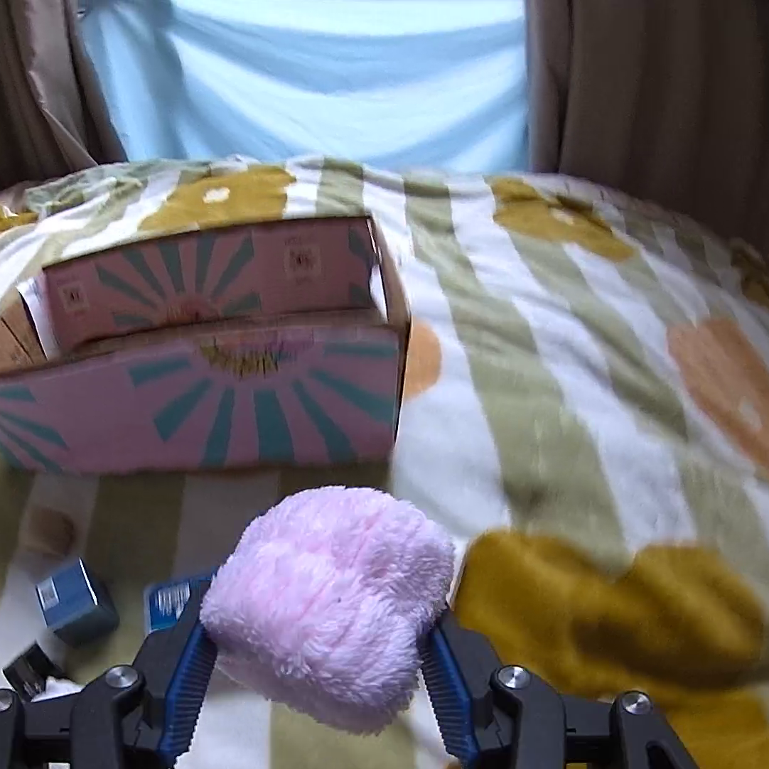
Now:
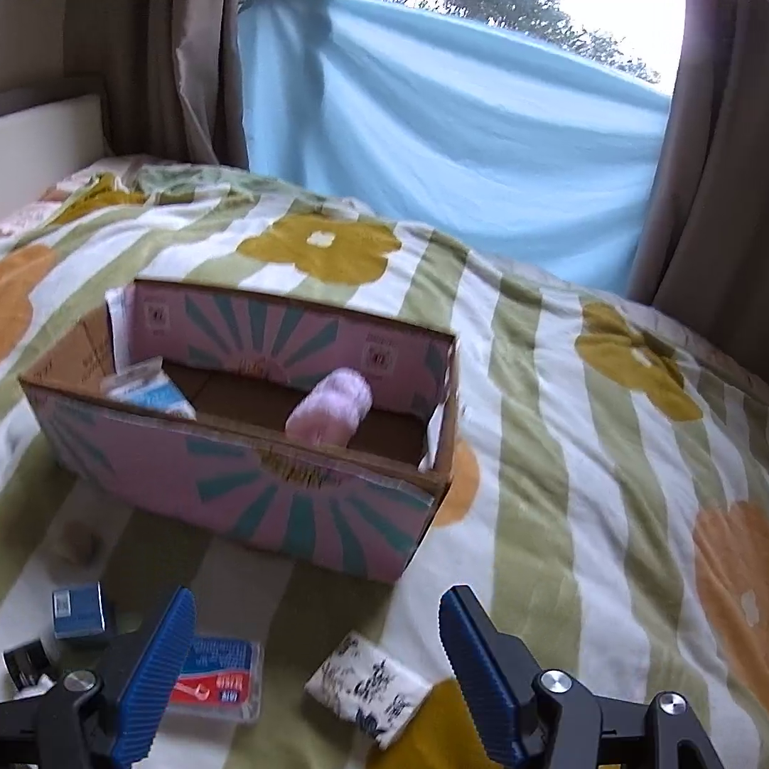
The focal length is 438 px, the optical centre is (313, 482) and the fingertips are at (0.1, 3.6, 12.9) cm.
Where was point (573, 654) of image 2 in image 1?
[600, 477]
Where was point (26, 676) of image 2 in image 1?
[31, 686]
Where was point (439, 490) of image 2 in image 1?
[401, 328]
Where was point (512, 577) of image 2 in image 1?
[507, 419]
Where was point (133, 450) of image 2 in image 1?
[79, 408]
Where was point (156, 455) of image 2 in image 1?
[103, 403]
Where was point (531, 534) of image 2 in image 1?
[511, 378]
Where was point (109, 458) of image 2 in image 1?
[59, 431]
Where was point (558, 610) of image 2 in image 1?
[567, 437]
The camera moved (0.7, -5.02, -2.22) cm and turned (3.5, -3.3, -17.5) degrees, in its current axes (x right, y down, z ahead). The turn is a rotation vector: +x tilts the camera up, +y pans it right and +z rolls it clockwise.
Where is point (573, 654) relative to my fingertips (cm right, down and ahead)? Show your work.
Same point in image 1: (600, 477)
Lens distortion: too large to triangulate
Estimated depth ≈ 24.3 cm
Right of the camera ≈ 17.8 cm
Down from the camera ≈ 11.8 cm
From the fingertips = (right, down, depth) - fingertips = (17.8, 11.8, 24.3) - (0.1, 3.6, 12.9) = (17.7, 8.2, 11.4) cm
If I closed now, would that point be between the fingertips? no
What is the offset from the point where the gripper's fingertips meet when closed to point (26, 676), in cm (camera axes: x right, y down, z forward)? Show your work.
Same point in image 1: (31, 686)
Lens distortion: too large to triangulate
Estimated depth ≈ 21.9 cm
Right of the camera ≈ -18.7 cm
Down from the camera ≈ 12.7 cm
From the fingertips = (right, down, depth) - fingertips = (-18.7, 12.7, 21.9) - (0.1, 3.6, 12.9) = (-18.8, 9.1, 9.0) cm
If I closed now, would that point be between the fingertips? no
